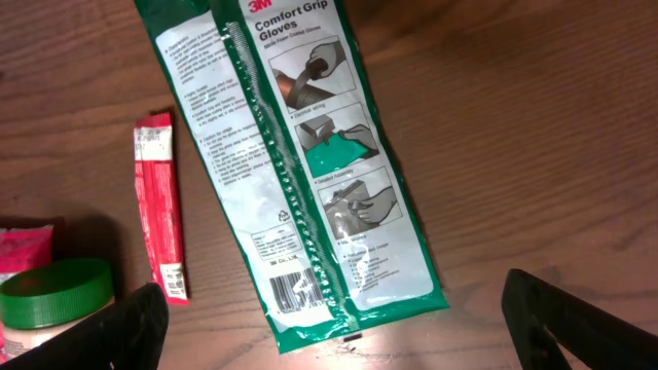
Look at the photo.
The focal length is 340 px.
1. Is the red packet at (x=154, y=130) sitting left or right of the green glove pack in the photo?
left
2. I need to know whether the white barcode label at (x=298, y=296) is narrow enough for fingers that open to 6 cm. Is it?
yes
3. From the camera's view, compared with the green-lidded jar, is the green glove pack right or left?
right
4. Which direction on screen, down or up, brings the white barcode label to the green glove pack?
up
